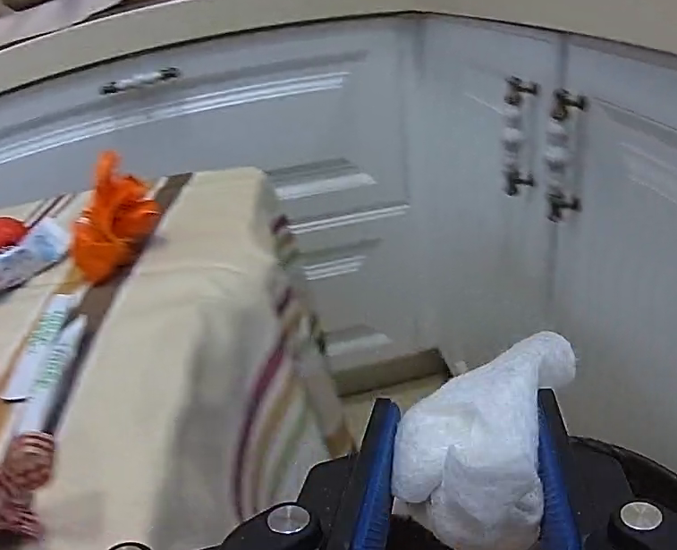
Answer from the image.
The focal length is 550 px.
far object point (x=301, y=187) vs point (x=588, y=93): point (x=301, y=187)
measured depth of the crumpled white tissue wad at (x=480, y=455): 4 inches
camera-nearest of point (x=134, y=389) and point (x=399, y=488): point (x=399, y=488)
